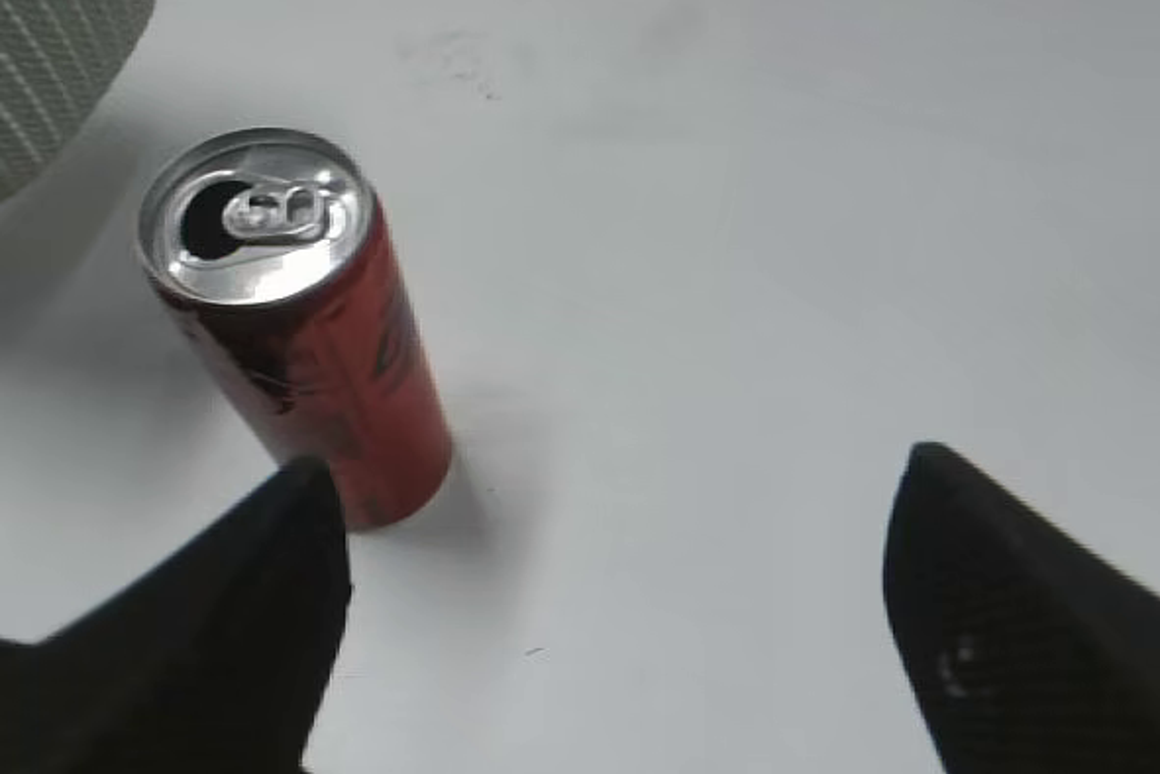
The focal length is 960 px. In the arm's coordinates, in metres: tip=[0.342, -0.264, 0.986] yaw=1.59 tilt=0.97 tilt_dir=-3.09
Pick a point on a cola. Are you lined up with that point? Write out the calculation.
Cola: at (316, 336)
Where the gripper would land if lowered straight down: (641, 759)
Gap right in the image ~ -0.074 m
Gap up in the image ~ 0.077 m
Image right, in the arm's axes = (cos(yaw), sin(yaw)) = (cos(1.59), sin(1.59)) = (-0.019, 1.000)
Image up, in the arm's axes = (-sin(yaw), cos(yaw)) = (-1.000, -0.019)
Move = gap right * image right + gap up * image up = -0.074 * (-0.019, 1.000) + 0.077 * (-1.000, -0.019) = (-0.076, -0.075) m
Goal = tip + move = (0.342, -0.264) + (-0.076, -0.075) = (0.266, -0.339) m
Length of the move = sqrt((-0.076)**2 + (-0.075)**2) = 0.107 m
Lined up (within 0.02 m)? 0.107 >= 0.02, so no
